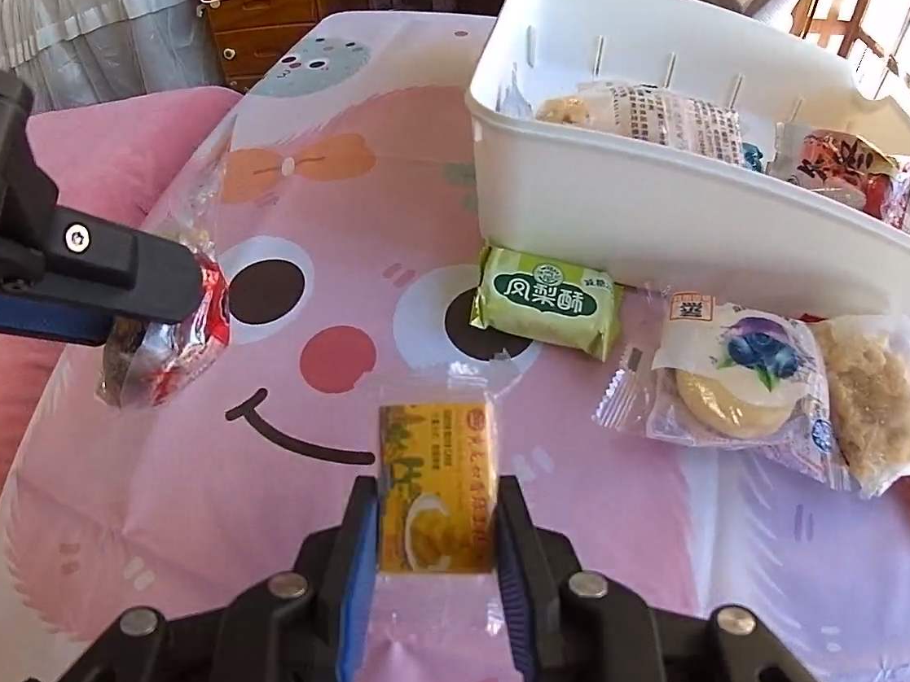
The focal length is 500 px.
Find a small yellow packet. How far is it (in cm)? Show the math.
Location: (433, 501)
Edge pixels: (437, 401), (437, 573)
Apparent size = 573 - 401 = 172 px
Real size ≈ 4.0 cm
Depth = focal length * real size / apparent size = 500 * 4.0 / 172 = 11.6 cm
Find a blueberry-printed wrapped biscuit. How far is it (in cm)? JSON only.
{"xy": [735, 383], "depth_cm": 16.7}
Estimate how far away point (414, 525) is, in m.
0.109
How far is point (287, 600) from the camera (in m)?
0.074
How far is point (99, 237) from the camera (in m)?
0.076
